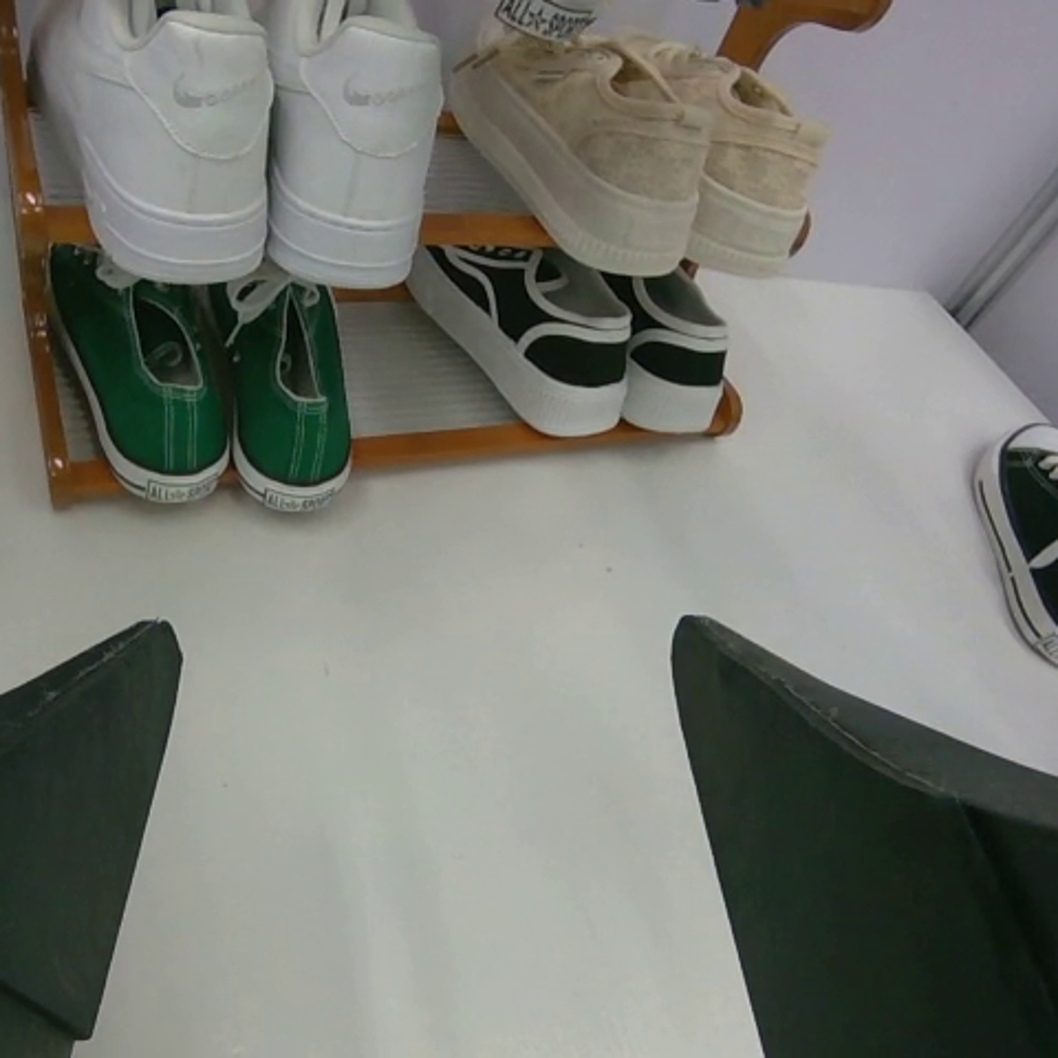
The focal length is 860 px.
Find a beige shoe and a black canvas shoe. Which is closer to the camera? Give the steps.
Beige shoe: pixel (578, 122), depth ≈ 47.0 cm
Black canvas shoe: pixel (1045, 501), depth ≈ 65.1 cm
Depths: 47.0 < 65.1
Closer to the camera: beige shoe
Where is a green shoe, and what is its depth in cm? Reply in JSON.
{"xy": [128, 329], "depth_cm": 47.2}
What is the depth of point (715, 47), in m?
0.633
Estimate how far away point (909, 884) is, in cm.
7.6
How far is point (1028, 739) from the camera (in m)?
0.549
